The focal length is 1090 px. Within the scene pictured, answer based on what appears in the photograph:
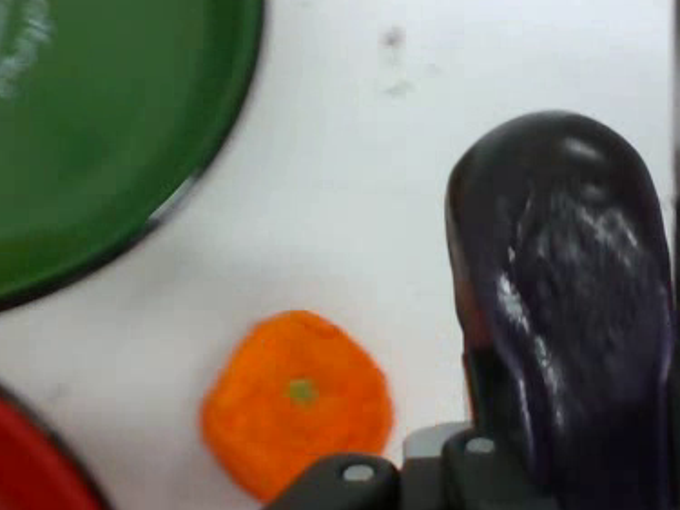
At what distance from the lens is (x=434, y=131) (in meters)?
0.392

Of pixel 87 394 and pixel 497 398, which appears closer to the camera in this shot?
pixel 497 398

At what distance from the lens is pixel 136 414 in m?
0.361

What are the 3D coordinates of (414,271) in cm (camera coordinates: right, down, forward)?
(2.6, 0.6, 37.8)

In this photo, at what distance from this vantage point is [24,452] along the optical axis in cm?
32.4

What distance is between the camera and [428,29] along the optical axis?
1.319 feet

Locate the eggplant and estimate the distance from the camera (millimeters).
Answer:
(573, 320), 179 millimeters

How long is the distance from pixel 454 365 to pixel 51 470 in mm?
133

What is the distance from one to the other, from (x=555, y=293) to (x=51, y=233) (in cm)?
23.0

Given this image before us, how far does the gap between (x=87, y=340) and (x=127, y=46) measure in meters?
0.104

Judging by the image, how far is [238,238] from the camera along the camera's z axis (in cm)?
37.8

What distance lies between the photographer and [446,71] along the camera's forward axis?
1.306ft

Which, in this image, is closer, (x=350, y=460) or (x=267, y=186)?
(x=350, y=460)

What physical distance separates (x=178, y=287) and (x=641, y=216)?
0.708 feet

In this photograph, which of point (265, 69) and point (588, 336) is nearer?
point (588, 336)

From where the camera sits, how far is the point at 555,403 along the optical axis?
0.175m

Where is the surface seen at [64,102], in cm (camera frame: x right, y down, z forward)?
(-9.4, -5.2, 38.4)

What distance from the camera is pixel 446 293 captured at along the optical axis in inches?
14.80
